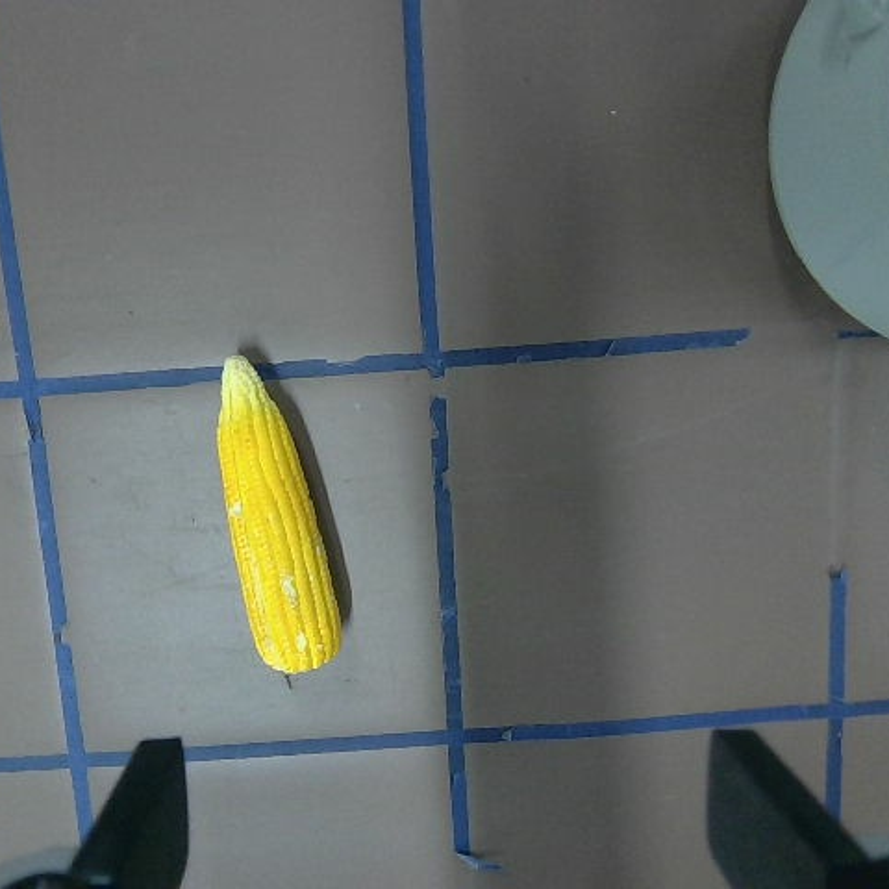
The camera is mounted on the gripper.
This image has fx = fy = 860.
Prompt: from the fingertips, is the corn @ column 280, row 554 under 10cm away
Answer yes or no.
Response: No.

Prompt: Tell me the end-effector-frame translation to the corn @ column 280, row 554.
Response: Left: 6.7cm, down: 4.0cm, forward: 33.3cm.

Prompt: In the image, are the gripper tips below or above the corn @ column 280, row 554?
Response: Below.

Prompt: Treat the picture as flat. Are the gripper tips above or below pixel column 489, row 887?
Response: Above.

